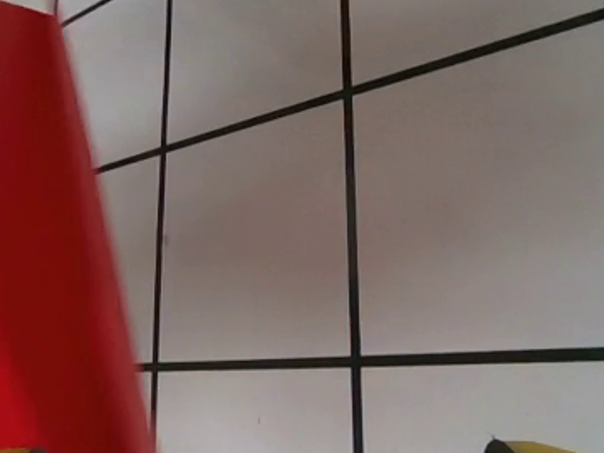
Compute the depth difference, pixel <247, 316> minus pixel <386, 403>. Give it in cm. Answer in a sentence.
The gap is 4.0 cm.

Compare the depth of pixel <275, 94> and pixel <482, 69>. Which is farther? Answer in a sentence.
The farther one is pixel <275, 94>.

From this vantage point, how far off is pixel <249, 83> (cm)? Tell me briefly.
Roughly 28.5 cm from the viewpoint.

